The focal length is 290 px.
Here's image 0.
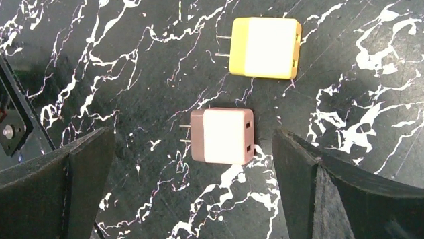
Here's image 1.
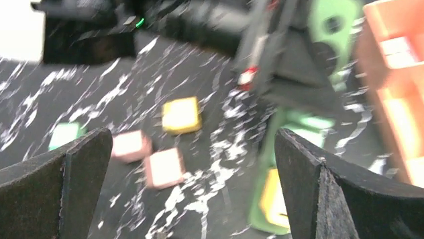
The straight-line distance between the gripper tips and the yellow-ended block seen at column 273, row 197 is 14.5 centimetres.
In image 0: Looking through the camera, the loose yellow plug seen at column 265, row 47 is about 19.8 centimetres away.
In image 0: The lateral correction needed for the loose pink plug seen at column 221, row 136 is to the right.
